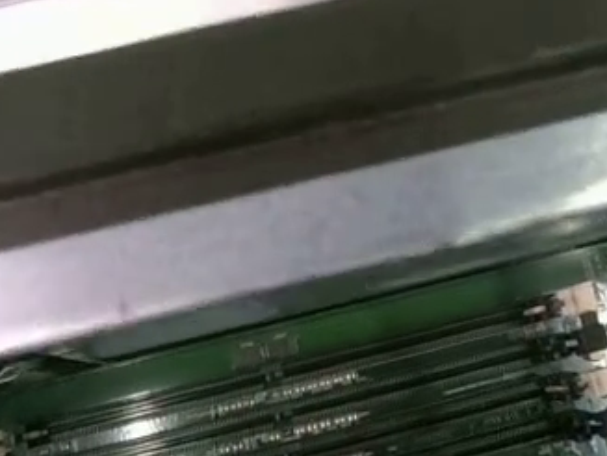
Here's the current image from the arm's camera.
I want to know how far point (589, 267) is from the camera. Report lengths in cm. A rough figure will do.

~20 cm.

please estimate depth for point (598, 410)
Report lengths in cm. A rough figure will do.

~18 cm.

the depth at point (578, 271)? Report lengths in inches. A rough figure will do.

~8 in.

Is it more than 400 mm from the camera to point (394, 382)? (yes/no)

No.

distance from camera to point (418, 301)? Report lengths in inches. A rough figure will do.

~8 in.

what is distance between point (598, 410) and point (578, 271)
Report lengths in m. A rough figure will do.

~0.04 m.

